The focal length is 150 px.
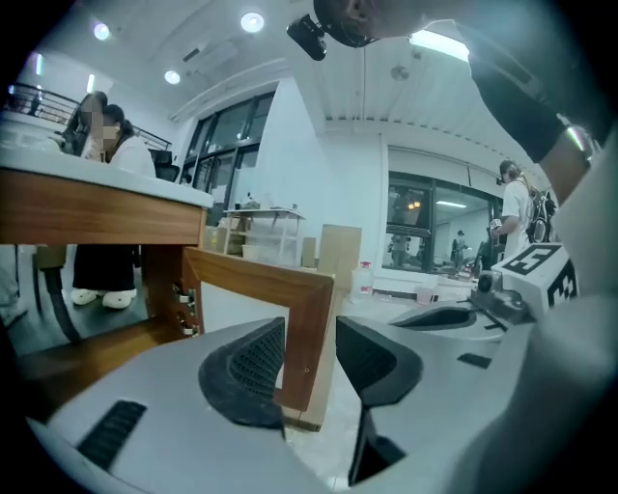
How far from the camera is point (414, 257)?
6.829 ft

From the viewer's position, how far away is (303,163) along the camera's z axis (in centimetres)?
234.4

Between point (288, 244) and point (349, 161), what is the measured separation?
1.69 metres

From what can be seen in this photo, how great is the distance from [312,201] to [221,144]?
139.41 inches

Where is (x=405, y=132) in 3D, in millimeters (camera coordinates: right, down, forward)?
(1625, -1919, 1839)

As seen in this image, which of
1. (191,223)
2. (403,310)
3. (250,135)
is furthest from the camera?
(250,135)

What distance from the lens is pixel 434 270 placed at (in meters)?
1.99

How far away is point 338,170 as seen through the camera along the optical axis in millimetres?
2206

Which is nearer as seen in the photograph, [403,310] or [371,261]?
[403,310]

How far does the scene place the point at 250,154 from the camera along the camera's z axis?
10.037ft

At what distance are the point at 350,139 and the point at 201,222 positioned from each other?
9.012ft

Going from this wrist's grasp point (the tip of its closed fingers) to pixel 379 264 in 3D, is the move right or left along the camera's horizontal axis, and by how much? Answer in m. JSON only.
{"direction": "right", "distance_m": 1.054}

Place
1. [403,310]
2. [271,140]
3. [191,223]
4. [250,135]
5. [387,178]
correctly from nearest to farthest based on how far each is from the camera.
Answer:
1. [191,223]
2. [403,310]
3. [387,178]
4. [271,140]
5. [250,135]

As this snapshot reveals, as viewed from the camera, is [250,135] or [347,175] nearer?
[347,175]

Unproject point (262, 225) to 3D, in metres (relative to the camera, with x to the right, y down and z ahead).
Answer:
(-0.804, -0.326, 2.360)

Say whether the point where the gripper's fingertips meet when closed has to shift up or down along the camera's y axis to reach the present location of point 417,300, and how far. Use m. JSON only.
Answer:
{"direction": "down", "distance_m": 0.805}

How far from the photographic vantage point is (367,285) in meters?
1.63

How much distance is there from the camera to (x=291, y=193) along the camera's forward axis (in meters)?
2.41

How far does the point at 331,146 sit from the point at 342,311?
252.7 cm

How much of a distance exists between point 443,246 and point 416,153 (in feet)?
5.58

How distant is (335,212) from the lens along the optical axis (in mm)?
2232

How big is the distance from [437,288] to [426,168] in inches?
80.39

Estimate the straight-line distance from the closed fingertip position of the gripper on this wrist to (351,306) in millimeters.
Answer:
1632

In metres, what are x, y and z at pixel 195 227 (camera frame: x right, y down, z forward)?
(-0.220, -0.033, 0.236)

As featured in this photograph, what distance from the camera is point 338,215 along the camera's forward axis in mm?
2221

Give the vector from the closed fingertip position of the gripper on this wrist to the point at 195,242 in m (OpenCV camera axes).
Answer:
(-0.231, -0.057, 0.130)

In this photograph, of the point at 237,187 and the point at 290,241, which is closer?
the point at 290,241
